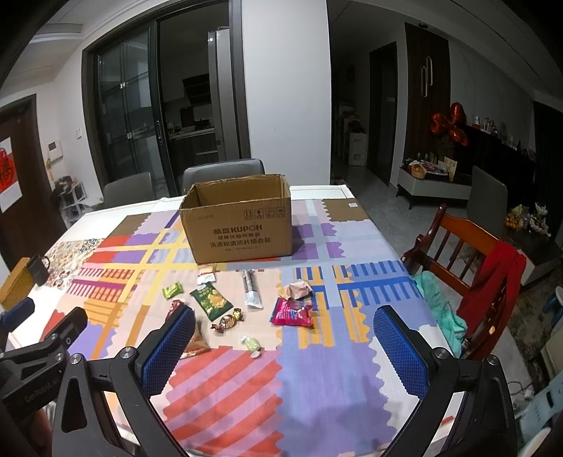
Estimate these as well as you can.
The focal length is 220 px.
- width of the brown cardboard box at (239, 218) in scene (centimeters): 23.0
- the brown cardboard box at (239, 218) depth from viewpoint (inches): 16.9
